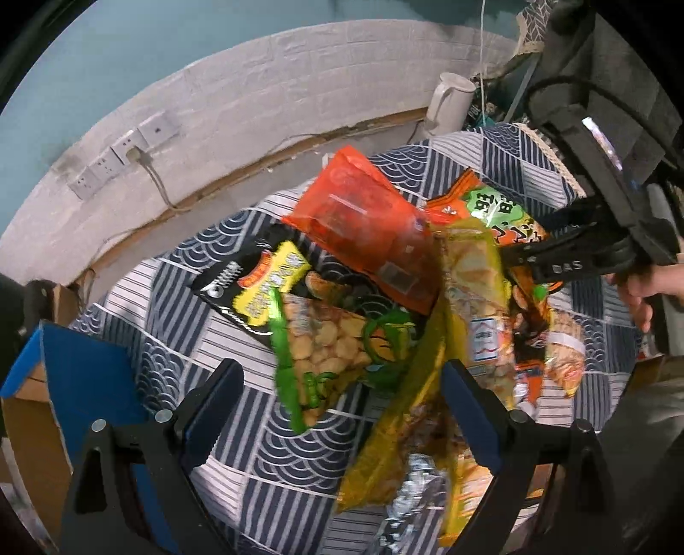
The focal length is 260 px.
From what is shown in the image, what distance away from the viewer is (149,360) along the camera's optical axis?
7.57 inches

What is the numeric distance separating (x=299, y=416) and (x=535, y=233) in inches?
8.85

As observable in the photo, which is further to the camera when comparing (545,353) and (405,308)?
(405,308)

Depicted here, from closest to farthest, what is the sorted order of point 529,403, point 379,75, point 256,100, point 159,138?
point 529,403
point 159,138
point 256,100
point 379,75

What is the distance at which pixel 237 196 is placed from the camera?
2.326 feet

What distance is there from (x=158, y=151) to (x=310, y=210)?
0.593m

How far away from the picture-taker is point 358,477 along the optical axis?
144 mm

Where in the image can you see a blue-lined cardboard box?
[81,384]

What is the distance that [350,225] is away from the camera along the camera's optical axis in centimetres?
21.6

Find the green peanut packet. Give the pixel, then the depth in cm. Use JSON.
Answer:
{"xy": [325, 346], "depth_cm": 14.0}

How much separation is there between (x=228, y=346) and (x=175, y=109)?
60.1 cm

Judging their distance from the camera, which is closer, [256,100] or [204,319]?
[204,319]

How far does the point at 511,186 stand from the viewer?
274 millimetres

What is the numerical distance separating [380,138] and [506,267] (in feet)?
2.488

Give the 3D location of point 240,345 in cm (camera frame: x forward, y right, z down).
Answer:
(19.9, -8.1, 4.7)

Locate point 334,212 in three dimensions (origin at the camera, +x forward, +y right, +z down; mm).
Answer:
(218, -5, -64)

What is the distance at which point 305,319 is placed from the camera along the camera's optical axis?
14.6 centimetres

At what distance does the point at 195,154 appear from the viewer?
571 mm

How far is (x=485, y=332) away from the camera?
130 millimetres

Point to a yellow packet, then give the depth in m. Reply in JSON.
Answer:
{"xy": [475, 308], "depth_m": 0.134}
